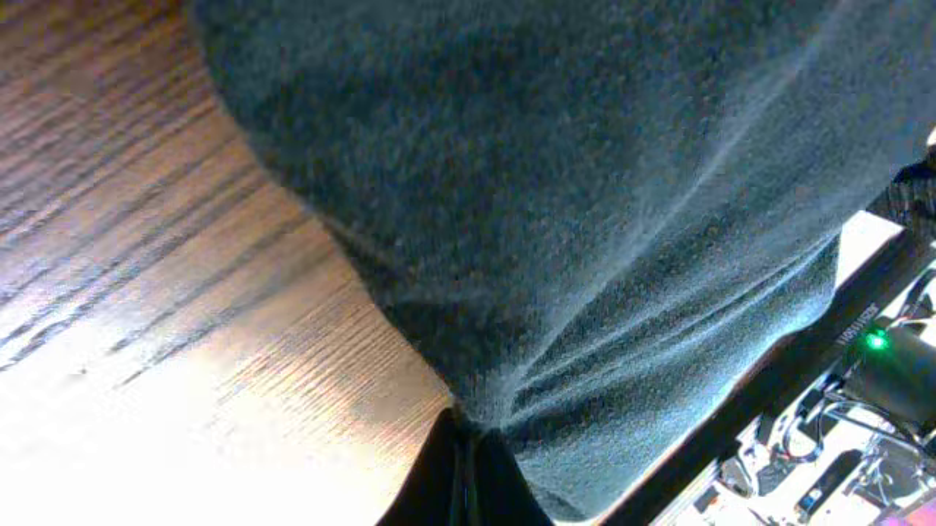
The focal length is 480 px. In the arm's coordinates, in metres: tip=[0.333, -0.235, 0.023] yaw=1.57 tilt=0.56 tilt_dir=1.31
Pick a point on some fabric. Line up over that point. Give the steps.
Fabric: pixel (587, 190)
Where the gripper would land: (393, 329)
Gap right in the image: about 0.032 m
Gap up in the image: about 0.042 m
Image right, in the arm's axes = (cos(yaw), sin(yaw)) = (cos(1.57), sin(1.57)) = (0.001, 1.000)
Image up, in the arm's axes = (-sin(yaw), cos(yaw)) = (-1.000, 0.001)
Move = gap right * image right + gap up * image up = 0.032 * (0.001, 1.000) + 0.042 * (-1.000, 0.001) = (-0.042, 0.032) m
New position = tip + move = (0.333, -0.235) + (-0.042, 0.032) = (0.291, -0.203) m
Distance to move = sqrt((-0.042)^2 + 0.032^2) = 0.053 m
Lined up already (within 0.02 m)? 0.053 >= 0.02, so no
